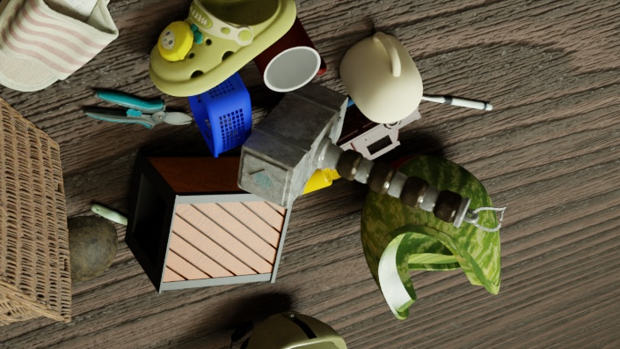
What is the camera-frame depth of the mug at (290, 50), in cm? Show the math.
Opposite edges: (295, 19), (325, 72)
Actual span parallel to the image plane ≈ 7.4 cm
Apparent span = √((325 − 295)² + (72 − 19)²) = 61 px
Focal length ≈ 810 px
Distance from the camera = focal length × actual span ÷ apparent span = 810 × 7.4 ÷ 61 = 98.3 cm
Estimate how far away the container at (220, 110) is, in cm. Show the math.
Opposite edges: (211, 88), (240, 146)
Actual span parallel to the image plane ≈ 8.2 cm
Apparent span = √((240 − 211)² + (146 − 88)²) = 65 px
Distance from the camera = focal length × actual span ÷ apparent span = 810 × 8.2 ÷ 65 = 102.2 cm
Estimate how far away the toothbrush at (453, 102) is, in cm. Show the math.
Opposite edges: (422, 96), (493, 107)
Actual span parallel to the image plane ≈ 11.2 cm
Apparent span = √((493 − 422)² + (107 − 96)²) = 72 px
Distance from the camera = focal length × actual span ÷ apparent span = 810 × 11.2 ÷ 72 = 126.0 cm
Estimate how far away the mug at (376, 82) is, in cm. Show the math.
Opposite edges: (357, 41), (405, 117)
Actual span parallel to the image plane ≈ 12.1 cm
Apparent span = √((405 − 357)² + (117 − 41)²) = 90 px
Distance from the camera = focal length × actual span ÷ apparent span = 810 × 12.1 ÷ 90 = 108.9 cm
